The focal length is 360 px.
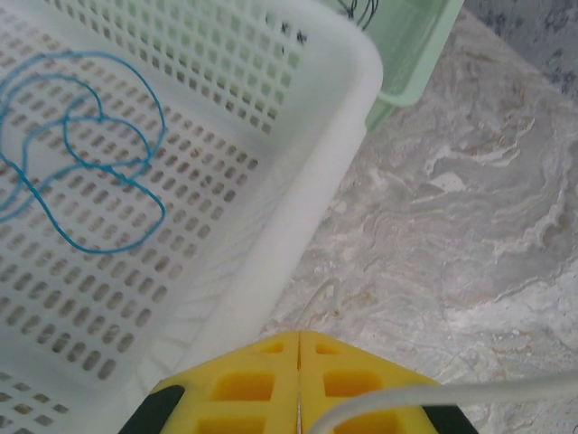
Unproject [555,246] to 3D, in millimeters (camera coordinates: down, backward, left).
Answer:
(25, -310, -232)

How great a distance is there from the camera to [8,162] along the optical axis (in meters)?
0.219

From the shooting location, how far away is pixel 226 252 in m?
0.217

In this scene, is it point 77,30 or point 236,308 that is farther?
point 77,30

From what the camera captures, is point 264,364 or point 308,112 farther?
point 308,112

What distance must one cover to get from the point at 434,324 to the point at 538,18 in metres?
0.425

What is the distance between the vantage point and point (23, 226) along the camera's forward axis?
0.678 feet

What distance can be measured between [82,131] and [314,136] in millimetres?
165

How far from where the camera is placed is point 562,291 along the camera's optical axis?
0.958 feet

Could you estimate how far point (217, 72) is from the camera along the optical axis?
0.790 feet

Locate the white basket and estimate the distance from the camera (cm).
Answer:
[307, 200], 14.6 cm

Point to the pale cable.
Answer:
(470, 391)

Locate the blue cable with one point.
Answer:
(136, 165)

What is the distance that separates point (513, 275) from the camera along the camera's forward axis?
287mm

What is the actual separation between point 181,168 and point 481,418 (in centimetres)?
26.5

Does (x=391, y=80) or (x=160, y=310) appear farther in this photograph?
(x=391, y=80)

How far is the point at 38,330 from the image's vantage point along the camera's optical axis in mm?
189

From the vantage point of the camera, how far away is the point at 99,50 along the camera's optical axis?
0.263 metres

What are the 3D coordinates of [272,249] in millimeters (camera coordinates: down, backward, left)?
(12, -134, 8)

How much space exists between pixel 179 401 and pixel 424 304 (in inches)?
9.12
